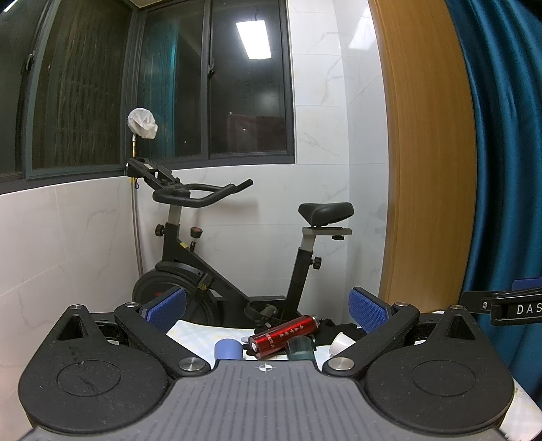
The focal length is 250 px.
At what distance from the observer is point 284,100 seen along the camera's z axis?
1231 mm

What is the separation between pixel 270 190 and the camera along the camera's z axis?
1.242 meters

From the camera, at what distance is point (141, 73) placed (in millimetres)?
1272

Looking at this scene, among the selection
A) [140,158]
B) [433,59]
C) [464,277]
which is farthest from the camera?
[140,158]

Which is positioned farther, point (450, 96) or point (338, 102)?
point (338, 102)

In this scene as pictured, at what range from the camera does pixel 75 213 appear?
82.4 centimetres

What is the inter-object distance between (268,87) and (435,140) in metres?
0.971

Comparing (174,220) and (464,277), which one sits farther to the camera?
(174,220)

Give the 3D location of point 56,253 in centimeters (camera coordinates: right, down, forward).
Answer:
(-80.8, 9.3, 70.6)

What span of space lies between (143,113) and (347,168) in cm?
116.9

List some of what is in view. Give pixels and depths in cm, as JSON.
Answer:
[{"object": "blue cup", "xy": [228, 349], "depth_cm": 52.4}]

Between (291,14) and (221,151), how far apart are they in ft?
2.971

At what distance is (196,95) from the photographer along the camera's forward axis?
4.215ft

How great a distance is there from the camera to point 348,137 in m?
1.144

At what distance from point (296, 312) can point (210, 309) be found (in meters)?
0.391

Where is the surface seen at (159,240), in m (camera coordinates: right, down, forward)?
(-0.608, 0.064, 1.331)

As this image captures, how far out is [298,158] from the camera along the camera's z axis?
119.7cm

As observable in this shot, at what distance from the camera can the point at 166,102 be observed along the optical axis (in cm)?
132.3
